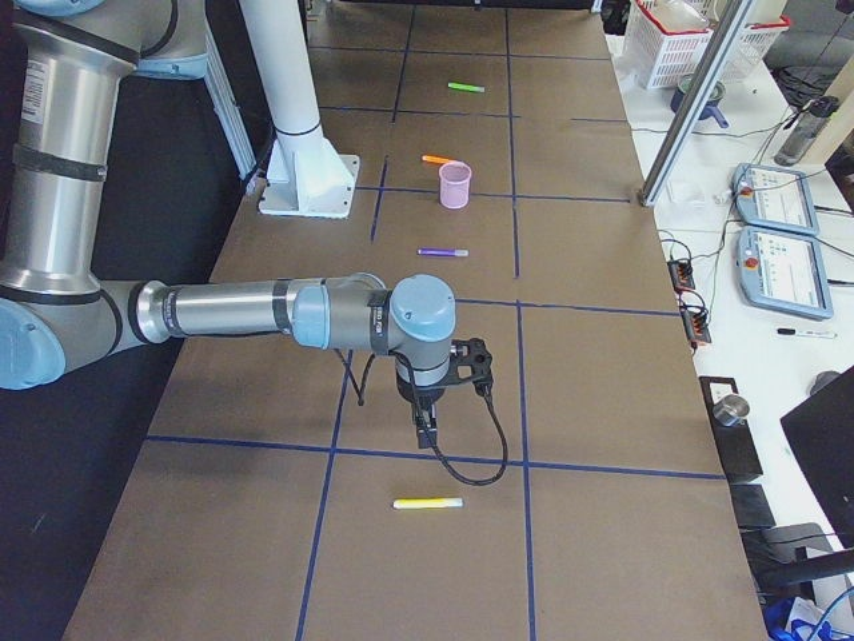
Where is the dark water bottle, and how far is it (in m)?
(803, 127), 1.648 m
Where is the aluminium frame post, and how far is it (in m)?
(649, 195), 1.411 m
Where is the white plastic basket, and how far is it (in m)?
(665, 38), 1.798 m
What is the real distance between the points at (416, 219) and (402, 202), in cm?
8.6
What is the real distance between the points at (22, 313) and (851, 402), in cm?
121.6
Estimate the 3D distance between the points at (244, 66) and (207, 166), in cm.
37.4
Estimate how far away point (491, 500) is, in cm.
96.6
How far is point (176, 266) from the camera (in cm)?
128.6
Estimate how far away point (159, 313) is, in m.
0.71
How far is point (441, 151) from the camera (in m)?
1.58
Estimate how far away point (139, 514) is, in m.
0.95
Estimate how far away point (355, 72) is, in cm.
185.1
